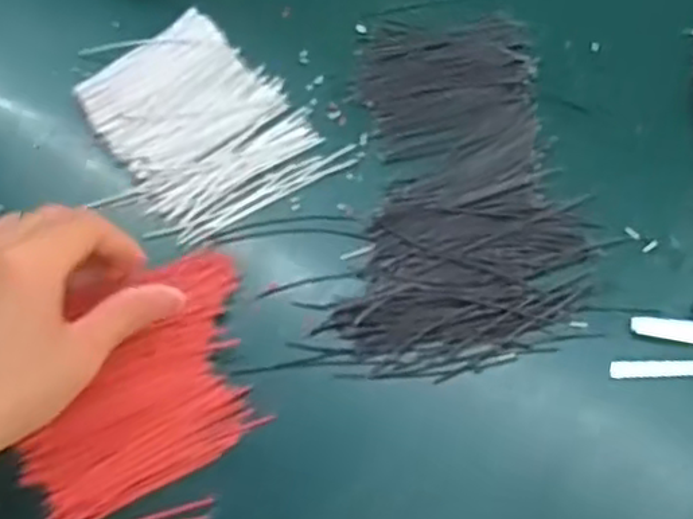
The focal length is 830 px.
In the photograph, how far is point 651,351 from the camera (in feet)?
1.190

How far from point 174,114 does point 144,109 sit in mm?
16

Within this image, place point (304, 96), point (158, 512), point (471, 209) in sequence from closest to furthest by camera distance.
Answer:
point (158, 512) → point (471, 209) → point (304, 96)

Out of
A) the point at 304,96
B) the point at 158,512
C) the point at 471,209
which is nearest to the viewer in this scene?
the point at 158,512

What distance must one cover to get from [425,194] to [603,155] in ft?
0.303

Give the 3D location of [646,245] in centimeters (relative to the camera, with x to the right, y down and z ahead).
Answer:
(14.1, -0.7, 38.6)

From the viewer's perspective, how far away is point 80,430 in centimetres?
35.8

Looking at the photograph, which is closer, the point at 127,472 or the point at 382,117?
the point at 127,472

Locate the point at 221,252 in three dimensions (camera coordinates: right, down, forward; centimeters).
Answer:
(-6.0, -0.4, 40.1)

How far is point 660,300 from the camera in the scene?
0.371 metres

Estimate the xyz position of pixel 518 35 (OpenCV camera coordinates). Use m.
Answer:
(0.094, -0.123, 0.447)

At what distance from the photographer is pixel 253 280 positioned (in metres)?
0.391

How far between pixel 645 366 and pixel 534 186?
10.0 cm

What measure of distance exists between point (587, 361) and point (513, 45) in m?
0.180

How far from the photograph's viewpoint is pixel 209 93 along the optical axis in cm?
43.8

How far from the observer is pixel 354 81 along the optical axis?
1.447ft

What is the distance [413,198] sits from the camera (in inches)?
15.76

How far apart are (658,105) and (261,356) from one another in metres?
0.238

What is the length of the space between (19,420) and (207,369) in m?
0.082

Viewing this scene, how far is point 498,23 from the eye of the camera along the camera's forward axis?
17.76 inches

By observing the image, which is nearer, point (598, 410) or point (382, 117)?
point (598, 410)

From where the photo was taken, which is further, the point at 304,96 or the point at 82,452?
the point at 304,96

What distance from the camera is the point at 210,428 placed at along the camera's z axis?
0.360 m
